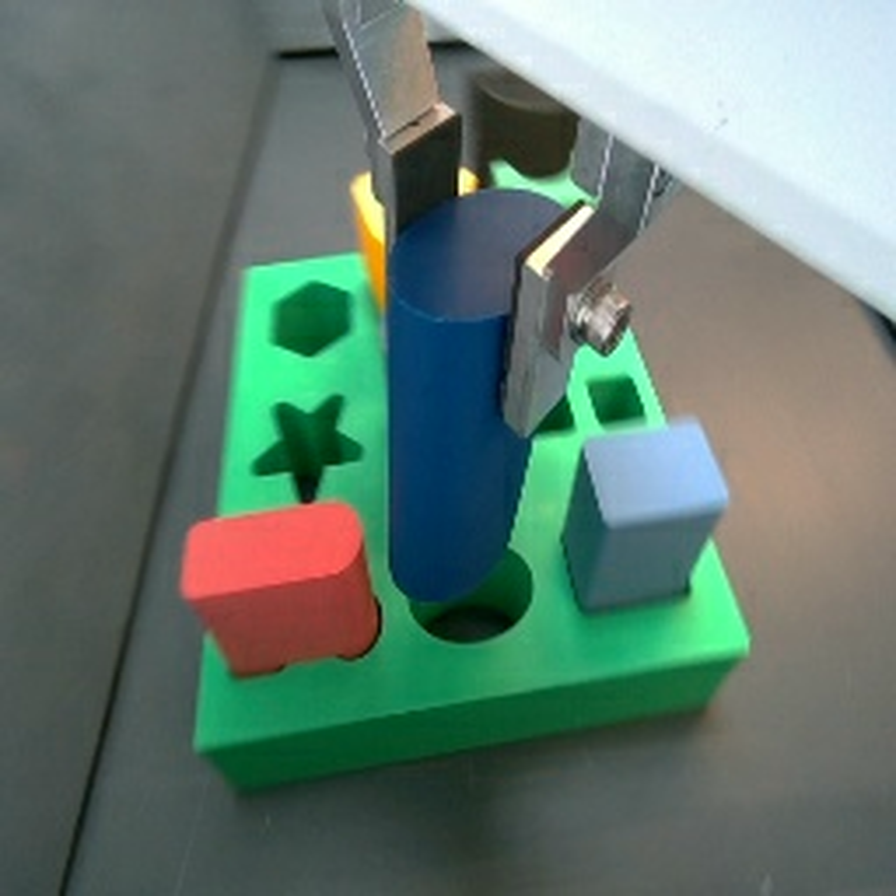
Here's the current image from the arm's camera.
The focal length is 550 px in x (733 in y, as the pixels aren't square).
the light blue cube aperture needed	6.4 cm.
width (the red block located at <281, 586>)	6.3 cm.
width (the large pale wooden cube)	Can't see any large pale wooden cube.
